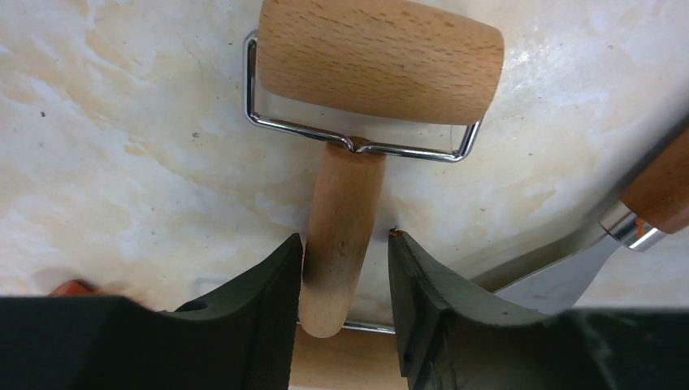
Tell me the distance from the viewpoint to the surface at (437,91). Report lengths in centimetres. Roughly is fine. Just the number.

9

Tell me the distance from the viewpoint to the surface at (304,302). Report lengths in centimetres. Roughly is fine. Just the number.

15

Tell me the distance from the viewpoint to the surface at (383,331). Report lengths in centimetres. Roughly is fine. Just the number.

19

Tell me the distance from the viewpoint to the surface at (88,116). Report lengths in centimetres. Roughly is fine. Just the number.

12

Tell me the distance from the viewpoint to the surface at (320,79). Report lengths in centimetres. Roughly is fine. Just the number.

9

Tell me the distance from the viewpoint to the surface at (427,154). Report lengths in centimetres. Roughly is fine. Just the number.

13

